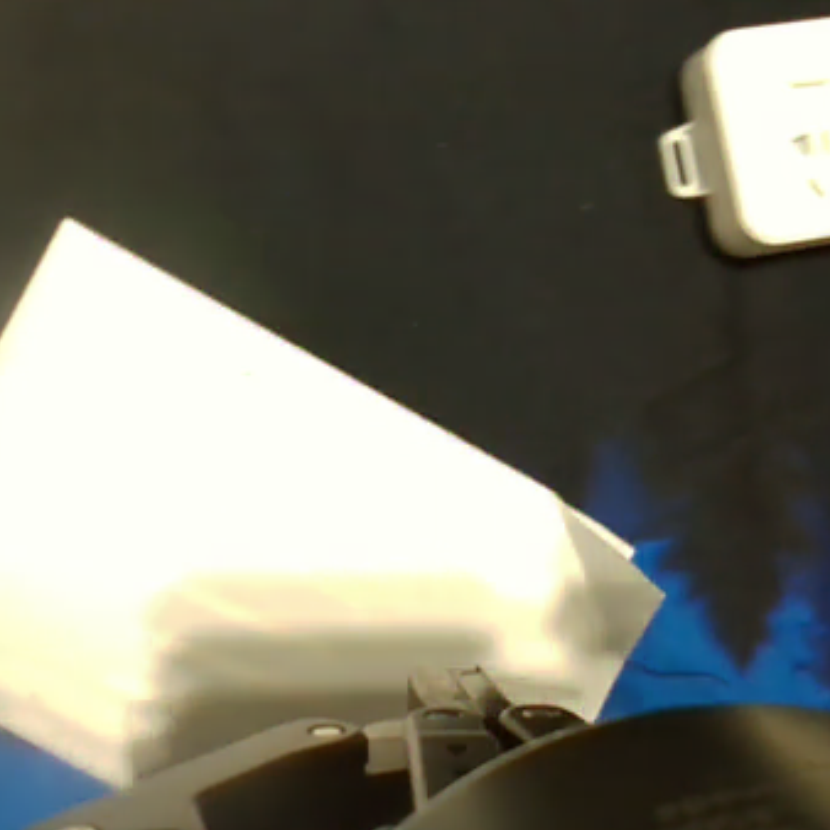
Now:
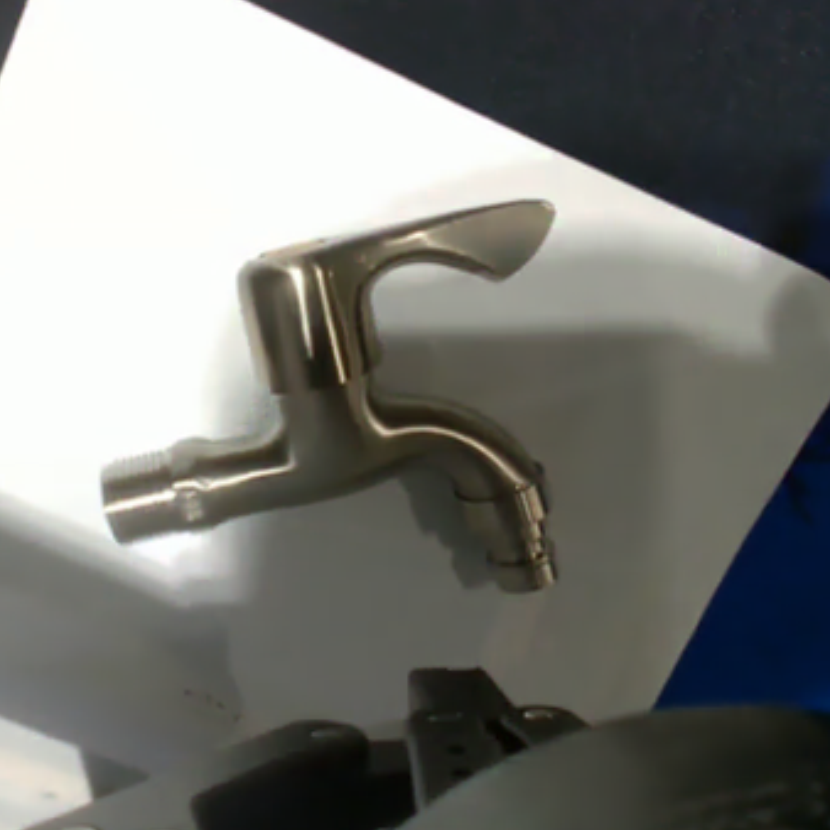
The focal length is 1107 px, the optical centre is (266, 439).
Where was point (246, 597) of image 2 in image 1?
[165, 743]
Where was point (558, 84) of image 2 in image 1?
[418, 375]
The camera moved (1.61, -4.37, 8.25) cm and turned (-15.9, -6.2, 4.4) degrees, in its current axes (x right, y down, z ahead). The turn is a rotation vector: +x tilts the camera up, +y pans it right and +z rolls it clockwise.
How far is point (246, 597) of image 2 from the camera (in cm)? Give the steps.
Same point in image 1: (165, 743)
Lens distortion: small
With the camera's turn undone = (165, 743) rotated by (15.9, 6.2, -4.4) degrees = (298, 430)
Disparity in y = 430 - 597 = -167 px
Pixels from centre = 430 - 439 = -9 px
Depth = (focal length × move down - pixels from centre × move ahead) / disparity = (1107 × (-4.37) - (-9) × 8.25) / (-167) = (-4837.59 - (-74.25)) / (-167) = -4763.34 / (-167) = 28.5 cm
